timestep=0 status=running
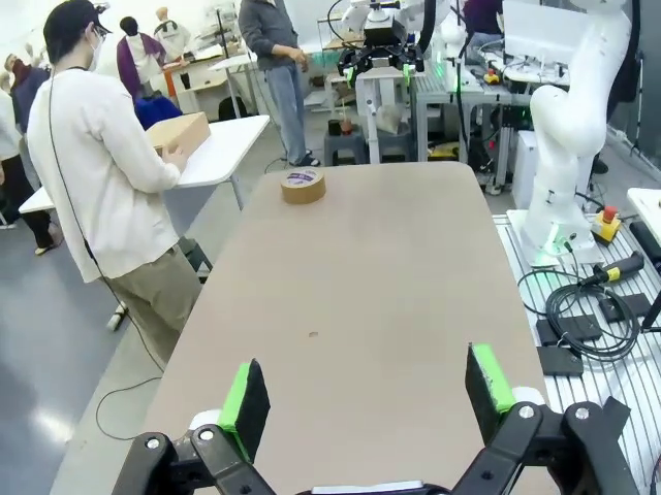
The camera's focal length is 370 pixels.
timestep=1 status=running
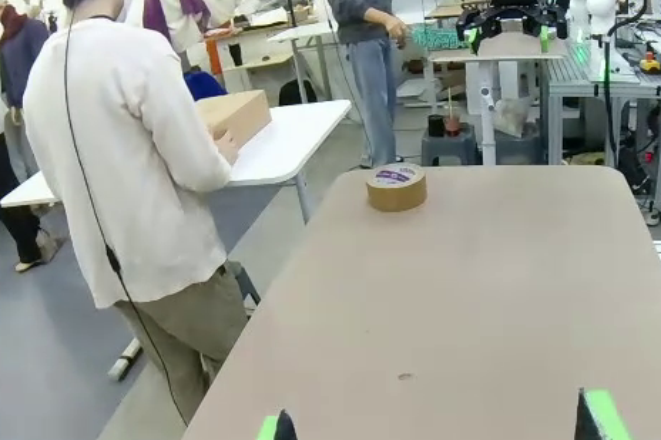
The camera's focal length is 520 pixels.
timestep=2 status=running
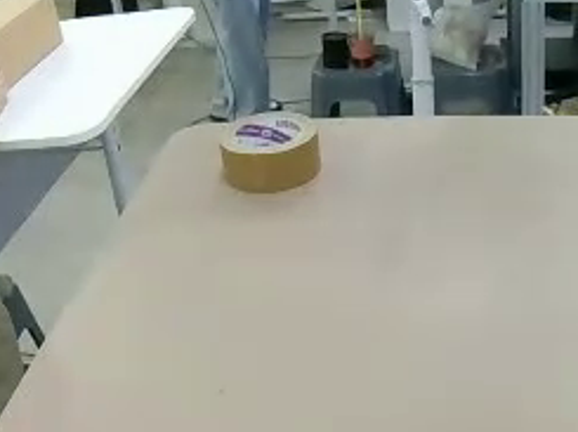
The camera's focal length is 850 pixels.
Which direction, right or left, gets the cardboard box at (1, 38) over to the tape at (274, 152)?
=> Right
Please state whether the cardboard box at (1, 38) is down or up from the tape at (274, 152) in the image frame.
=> Up
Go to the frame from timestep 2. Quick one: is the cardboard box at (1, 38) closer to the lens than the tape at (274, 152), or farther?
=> Farther
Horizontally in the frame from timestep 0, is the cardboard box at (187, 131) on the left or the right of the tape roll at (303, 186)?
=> Left
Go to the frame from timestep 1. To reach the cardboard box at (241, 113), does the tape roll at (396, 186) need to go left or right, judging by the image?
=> Left
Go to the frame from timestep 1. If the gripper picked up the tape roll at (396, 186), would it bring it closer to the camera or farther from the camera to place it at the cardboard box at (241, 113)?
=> Farther
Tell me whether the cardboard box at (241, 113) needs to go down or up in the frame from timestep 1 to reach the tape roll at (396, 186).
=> Down
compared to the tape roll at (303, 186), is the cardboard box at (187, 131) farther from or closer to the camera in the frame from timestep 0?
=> Farther
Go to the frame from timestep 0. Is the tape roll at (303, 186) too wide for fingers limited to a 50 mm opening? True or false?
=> True
